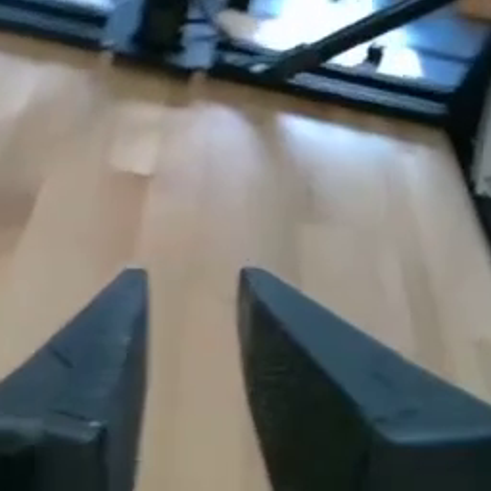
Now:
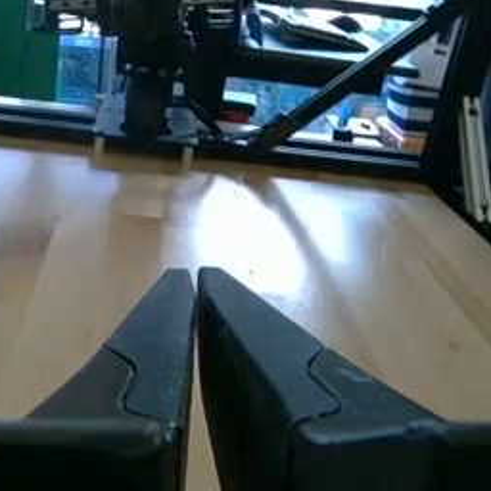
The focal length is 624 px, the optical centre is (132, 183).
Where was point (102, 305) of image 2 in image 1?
[70, 300]
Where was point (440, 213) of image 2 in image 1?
[443, 181]
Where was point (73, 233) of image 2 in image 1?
[59, 194]
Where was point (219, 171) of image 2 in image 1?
[227, 102]
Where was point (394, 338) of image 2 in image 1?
hidden
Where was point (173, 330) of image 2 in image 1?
on the gripper
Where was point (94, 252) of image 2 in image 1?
[75, 223]
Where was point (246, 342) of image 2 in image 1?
on the gripper
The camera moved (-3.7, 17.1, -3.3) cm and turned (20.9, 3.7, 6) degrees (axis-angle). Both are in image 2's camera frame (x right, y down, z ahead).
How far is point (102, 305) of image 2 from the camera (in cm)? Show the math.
Same point in image 1: (70, 300)
Lens distortion: small
Without the rotation = (70, 300) rotated by (-20.9, -3.7, -6) degrees = (44, 577)
Shift in y = 577 - 305 = 272 px
Pixels from centre = 577 - 183 = 394 px
Depth = (focal length * move down - pixels from centre * move ahead) / shift = (624 * 17.1 - 394 * (-3.3)) / 272 = (10670.4 - (-1300.2)) / 272 = 11970.6 / 272 = 44.0 cm
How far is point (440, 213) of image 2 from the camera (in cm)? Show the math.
Same point in image 1: (443, 181)
Lens distortion: small
Without the rotation = (443, 181) rotated by (-20.9, -3.7, -6) degrees = (420, 382)
Shift in y = 382 - 213 = 169 px
Pixels from centre = 382 - 183 = 199 px
Depth = (focal length * move down - pixels from centre * move ahead) / shift = (624 * 17.1 - 199 * (-3.3)) / 169 = (10670.4 - (-656.7)) / 169 = 11327.1 / 169 = 67.0 cm
